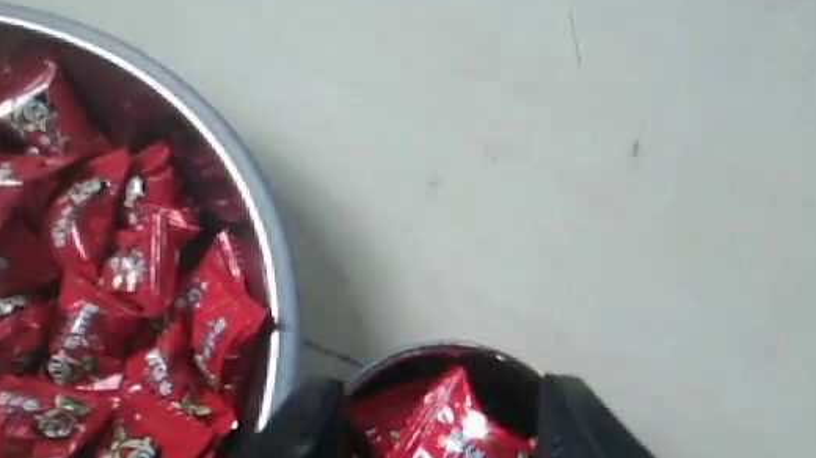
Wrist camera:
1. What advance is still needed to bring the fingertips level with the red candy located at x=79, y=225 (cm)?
12.5 centimeters forward.
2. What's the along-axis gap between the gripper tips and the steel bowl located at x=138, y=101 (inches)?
5.9 inches from the fingertips.
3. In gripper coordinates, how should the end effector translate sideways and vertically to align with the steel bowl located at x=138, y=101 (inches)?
Move the gripper 3.9 inches to the left and 0.8 inches up.
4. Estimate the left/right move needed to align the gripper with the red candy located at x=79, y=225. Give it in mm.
Estimate: 112 millimeters to the left.
